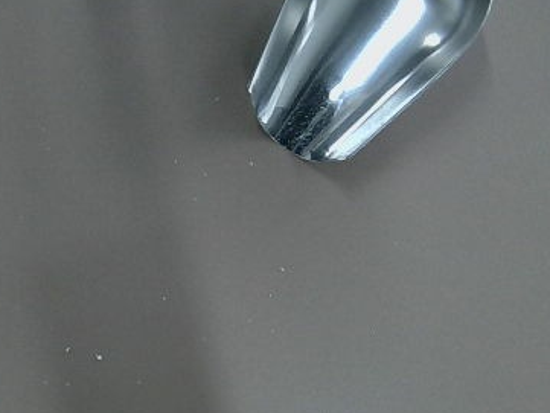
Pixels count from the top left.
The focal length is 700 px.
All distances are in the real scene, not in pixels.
- How far is the spot at pixel [230, 351] to the spot at pixel [64, 51]? Round it.
- 20 centimeters
- Tell me the distance between the camera and the spot at pixel [76, 355]. Round it.
- 40 centimeters
- Find the distance between the spot at pixel [64, 51] and the camera. Round it.
- 41 centimeters
- Camera distance of the spot at pixel [278, 308]? Round it.
- 40 centimeters
- Would you say the spot at pixel [310, 291] lies more than 100 centimeters from where the camera is?
- no
- Check whether the distance from the camera to the spot at pixel [230, 351] exceeds 20 centimeters.
- yes
- What is the depth value of the spot at pixel [543, 201]? Round it.
- 40 centimeters
